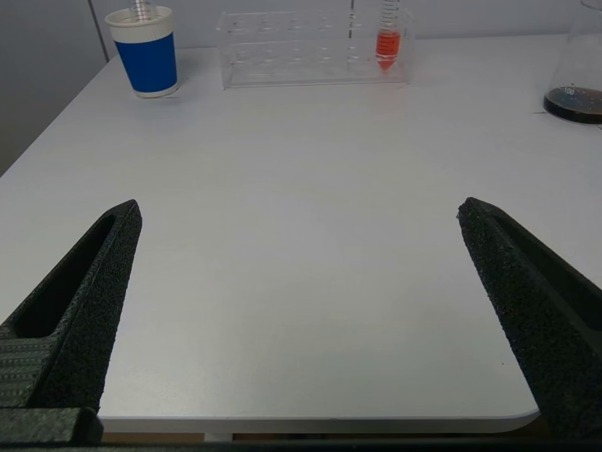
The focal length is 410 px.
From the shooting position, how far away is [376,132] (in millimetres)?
434

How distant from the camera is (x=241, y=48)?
0.522 meters

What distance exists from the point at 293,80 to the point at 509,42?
362 millimetres

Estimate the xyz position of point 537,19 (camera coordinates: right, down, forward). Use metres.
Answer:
(0.375, -0.328, 0.664)

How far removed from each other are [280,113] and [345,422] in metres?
0.351

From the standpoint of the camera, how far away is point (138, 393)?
0.222 m

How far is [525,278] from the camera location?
94 millimetres

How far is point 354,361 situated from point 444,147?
0.259 m

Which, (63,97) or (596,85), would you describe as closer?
(596,85)

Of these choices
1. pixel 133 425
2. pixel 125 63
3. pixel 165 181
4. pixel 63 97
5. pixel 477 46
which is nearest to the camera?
pixel 133 425

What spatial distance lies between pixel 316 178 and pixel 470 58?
377 mm

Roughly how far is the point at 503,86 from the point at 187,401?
0.509m

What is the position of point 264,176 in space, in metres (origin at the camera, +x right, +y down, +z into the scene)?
(-0.034, -0.047, 0.378)

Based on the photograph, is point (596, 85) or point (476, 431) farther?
point (596, 85)

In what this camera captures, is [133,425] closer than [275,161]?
Yes

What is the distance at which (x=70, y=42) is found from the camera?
66.8 centimetres

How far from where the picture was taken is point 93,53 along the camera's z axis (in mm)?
681

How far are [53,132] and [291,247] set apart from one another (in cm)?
34.0

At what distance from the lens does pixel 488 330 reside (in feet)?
0.829

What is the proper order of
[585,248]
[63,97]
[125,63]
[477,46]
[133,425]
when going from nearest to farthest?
[133,425] < [585,248] < [125,63] < [477,46] < [63,97]

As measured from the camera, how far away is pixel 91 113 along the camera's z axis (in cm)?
48.5

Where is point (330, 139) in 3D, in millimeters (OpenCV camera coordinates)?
(30, -91, 426)

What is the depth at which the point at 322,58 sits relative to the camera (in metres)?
0.533
